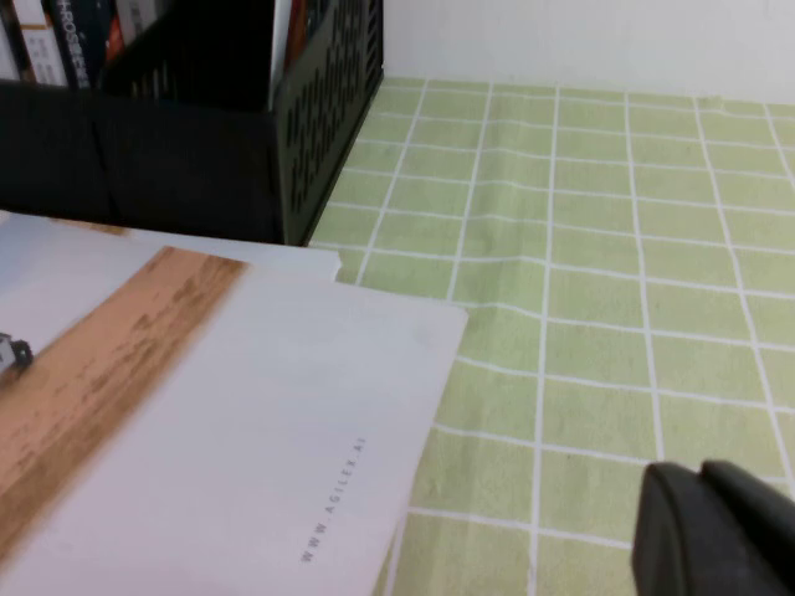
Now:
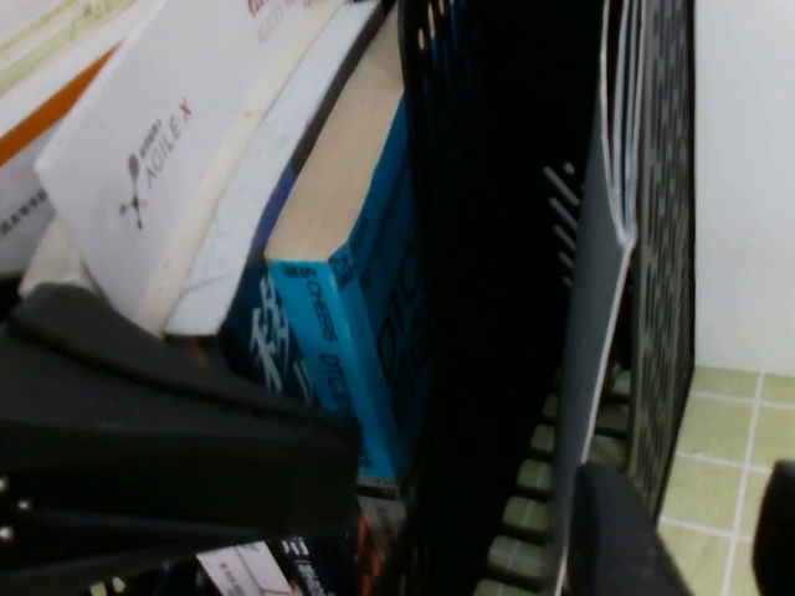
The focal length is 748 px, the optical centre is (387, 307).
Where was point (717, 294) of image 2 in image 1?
[397, 2]
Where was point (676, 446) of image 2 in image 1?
[368, 108]
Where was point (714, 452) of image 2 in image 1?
[394, 112]
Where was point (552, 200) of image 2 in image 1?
out of view
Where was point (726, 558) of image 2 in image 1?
[399, 154]
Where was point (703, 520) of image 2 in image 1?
[385, 139]
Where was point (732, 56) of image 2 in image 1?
out of view
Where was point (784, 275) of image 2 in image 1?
out of view
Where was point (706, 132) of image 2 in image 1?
out of view
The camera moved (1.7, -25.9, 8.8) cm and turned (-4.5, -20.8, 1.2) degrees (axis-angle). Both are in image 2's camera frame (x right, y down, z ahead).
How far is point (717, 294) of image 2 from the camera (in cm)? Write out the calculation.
Match in image 1: (397, 2)
Lens distortion: small
With the camera's turn undone = (397, 2) rotated by (4.5, 20.8, -1.2) degrees = (681, -99)
Disparity in y = -99 - 294 = -393 px
Pixels from centre = -99 - 307 = -406 px
Depth = (focal length × move down - pixels from centre × move ahead) / disparity = (748 × (-25.9) - (-406) × 8.8) / (-393) = (-19373.2 - (-3572.8)) / (-393) = -15800.4 / (-393) = 40.2 cm
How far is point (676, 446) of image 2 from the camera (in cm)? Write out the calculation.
Match in image 1: (368, 108)
Lens distortion: small
With the camera's turn undone = (368, 108) rotated by (4.5, 20.8, -1.2) degrees = (648, 27)
Disparity in y = 27 - 446 = -419 px
Pixels from centre = 27 - 307 = -280 px
Depth = (focal length × move down - pixels from centre × move ahead) / disparity = (748 × (-25.9) - (-280) × 8.8) / (-419) = (-19373.2 - (-2464)) / (-419) = -16909.2 / (-419) = 40.4 cm
